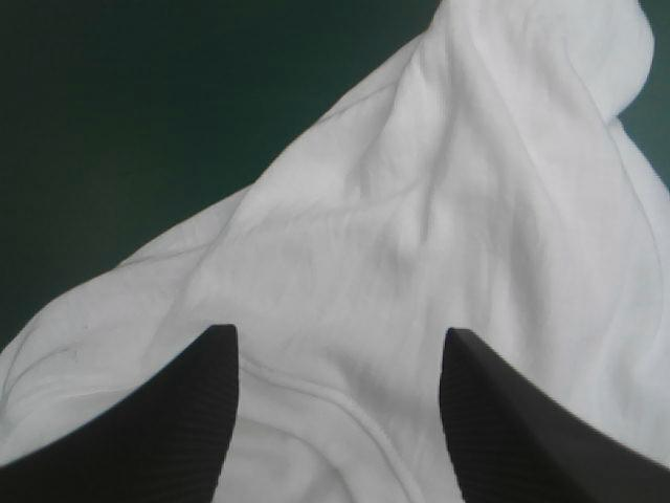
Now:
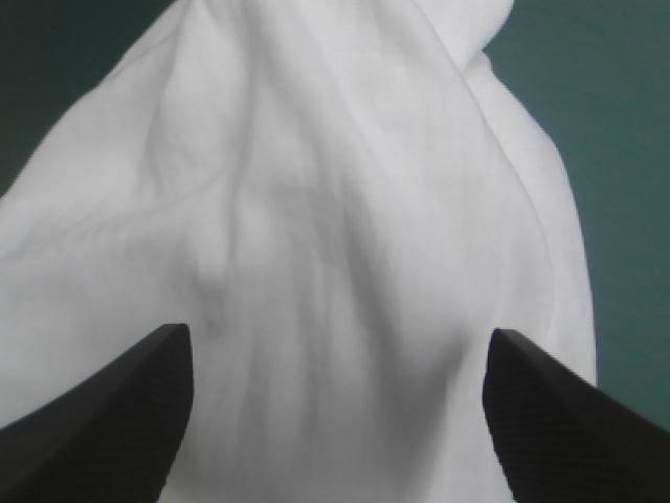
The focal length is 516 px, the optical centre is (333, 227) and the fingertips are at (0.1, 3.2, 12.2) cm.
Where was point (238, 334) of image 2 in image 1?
[419, 299]
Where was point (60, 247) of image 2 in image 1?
[297, 224]
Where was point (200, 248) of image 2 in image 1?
[401, 233]
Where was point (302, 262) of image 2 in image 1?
[473, 252]
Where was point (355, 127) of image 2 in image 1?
[529, 157]
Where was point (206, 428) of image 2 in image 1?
[392, 361]
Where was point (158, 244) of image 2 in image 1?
[369, 228]
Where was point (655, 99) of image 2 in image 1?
out of view
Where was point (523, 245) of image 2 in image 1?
[642, 264]
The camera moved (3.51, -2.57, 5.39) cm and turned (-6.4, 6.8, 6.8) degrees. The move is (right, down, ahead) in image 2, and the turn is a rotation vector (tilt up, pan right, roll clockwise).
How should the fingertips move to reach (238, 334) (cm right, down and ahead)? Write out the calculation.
Match in image 1: (419, 299)
Lens distortion: small
Without the rotation = (419, 299) rotated by (6.4, -6.8, -6.8) degrees = (361, 234)
Parallax in x = 361 - 238 = 123 px
Pixels from centre = 361 - 333 = 28 px
Depth = (focal length · move right - pixels from centre · move ahead) / parallax = (516 · 3.51 - 28 · 5.39) / 123 = (1811.16 - 150.92) / 123 = 1660.24 / 123 = 13.5 cm
Right of the camera = (x - centre x) · depth / focal length = (238 - 333) · 13.5 / 516 = -2.5 cm
Down from the camera = (y - centre y) · depth / focal length = (334 - 227) · 13.5 / 516 = 2.8 cm
From the fingertips = (right, down, depth) - fingertips = (-2.5, 2.8, 13.5) - (0.1, 3.2, 12.2) = (-2.6, -0.4, 1.3) cm
Between the fingers? maybe
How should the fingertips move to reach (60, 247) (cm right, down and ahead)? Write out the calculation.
Match in image 1: (297, 224)
Lens distortion: small
Without the rotation = (297, 224) rotated by (6.4, -6.8, -6.8) degrees = (231, 174)
Parallax in x = 231 - 60 = 171 px
Pixels from centre = 231 - 333 = -102 px
Depth = (focal length · move right - pixels from centre · move ahead) / parallax = (516 · 3.51 - (-102) · 5.39) / 171 = (1811.16 - (-549.78)) / 171 = 2360.94 / 171 = 13.8 cm
Right of the camera = (x - centre x) · depth / focal length = (60 - 333) · 13.8 / 516 = -7.3 cm
Down from the camera = (y - centre y) · depth / focal length = (247 - 227) · 13.8 / 516 = 0.5 cm
From the fingertips = (right, down, depth) - fingertips = (-7.3, 0.5, 13.8) - (0.1, 3.2, 12.2) = (-7.4, -2.7, 1.6) cm
Between the fingers? no
